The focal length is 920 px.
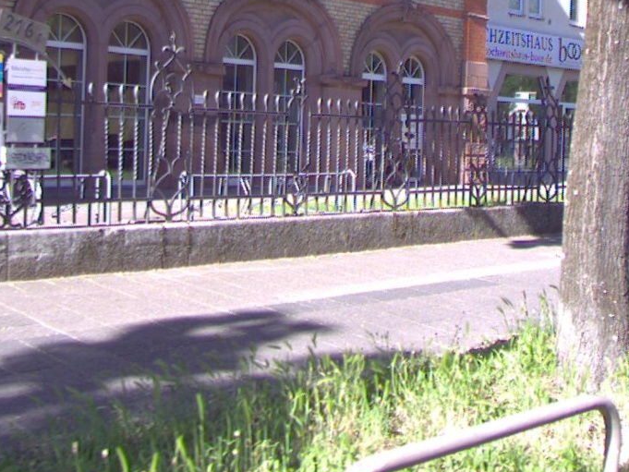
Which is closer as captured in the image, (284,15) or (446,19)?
(284,15)

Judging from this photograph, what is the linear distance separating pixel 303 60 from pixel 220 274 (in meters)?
10.2

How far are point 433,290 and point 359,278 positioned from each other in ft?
2.20

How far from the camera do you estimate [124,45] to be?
14217 mm

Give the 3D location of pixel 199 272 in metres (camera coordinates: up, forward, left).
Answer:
(-0.28, 7.37, 0.94)

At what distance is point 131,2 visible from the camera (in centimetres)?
1404

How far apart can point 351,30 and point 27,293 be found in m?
12.0

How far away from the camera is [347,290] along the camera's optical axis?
6.97m

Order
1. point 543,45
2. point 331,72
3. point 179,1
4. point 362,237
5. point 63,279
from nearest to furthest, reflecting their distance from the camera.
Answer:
point 63,279, point 362,237, point 179,1, point 331,72, point 543,45

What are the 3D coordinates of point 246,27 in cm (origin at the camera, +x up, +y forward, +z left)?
(349, 1569, 119)

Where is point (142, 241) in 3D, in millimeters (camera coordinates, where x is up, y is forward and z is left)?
(-42, 7434, 1405)

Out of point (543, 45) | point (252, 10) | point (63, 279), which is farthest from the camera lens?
point (543, 45)

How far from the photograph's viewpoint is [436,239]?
9.96 meters

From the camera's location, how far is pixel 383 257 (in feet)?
28.4

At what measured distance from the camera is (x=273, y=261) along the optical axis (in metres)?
8.06

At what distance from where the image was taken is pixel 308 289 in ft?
22.5

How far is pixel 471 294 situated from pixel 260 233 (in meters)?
2.11

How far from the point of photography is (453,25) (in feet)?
63.0

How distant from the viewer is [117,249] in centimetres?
726

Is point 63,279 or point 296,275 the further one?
point 296,275

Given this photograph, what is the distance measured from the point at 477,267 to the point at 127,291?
3340mm

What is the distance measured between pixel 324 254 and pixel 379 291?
1.75m

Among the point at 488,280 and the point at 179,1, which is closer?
the point at 488,280
